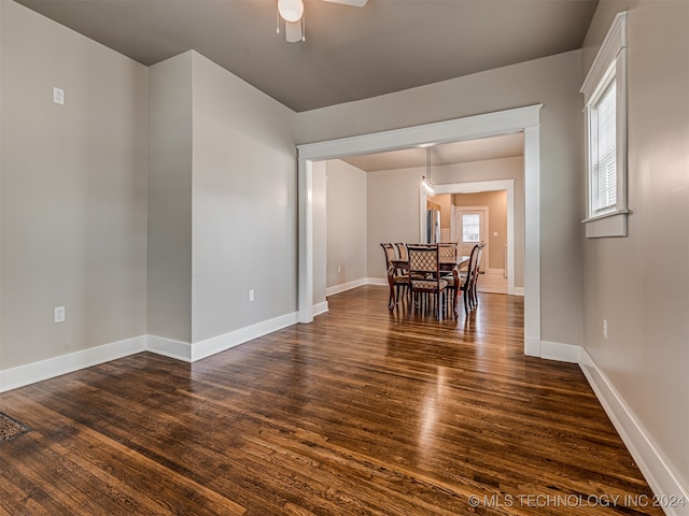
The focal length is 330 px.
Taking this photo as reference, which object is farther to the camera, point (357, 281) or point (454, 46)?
point (357, 281)

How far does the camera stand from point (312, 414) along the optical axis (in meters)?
1.99

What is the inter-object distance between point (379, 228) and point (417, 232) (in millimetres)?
953

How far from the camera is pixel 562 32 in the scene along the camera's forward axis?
2.61 metres

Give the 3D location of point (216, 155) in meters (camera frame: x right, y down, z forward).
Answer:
(-1.21, -0.97, 3.12)

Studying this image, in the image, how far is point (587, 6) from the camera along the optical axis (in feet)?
7.61

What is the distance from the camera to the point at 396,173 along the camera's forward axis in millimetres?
7723

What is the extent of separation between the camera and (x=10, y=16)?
2.30 m

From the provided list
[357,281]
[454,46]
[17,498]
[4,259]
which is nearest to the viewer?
[17,498]

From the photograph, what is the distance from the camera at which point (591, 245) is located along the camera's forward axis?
2.51m

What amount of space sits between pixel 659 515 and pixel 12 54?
173 inches

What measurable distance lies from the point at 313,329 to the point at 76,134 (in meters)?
2.89

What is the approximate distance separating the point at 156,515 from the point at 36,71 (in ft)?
10.1

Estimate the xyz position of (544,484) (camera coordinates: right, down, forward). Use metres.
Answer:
(0.85, 0.96, 1.40)

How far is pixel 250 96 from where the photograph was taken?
3.53 metres

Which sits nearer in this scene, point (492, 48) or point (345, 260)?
point (492, 48)

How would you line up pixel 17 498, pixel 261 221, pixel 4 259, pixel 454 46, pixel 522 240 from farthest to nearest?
pixel 522 240 → pixel 261 221 → pixel 454 46 → pixel 4 259 → pixel 17 498

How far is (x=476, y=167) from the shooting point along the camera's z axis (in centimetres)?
690

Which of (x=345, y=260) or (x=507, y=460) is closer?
(x=507, y=460)

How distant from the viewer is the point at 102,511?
127 centimetres

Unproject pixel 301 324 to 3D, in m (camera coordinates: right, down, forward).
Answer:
(-0.54, 0.85, 4.22)

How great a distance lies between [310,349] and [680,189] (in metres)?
2.78

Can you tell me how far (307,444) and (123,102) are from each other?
10.7 ft
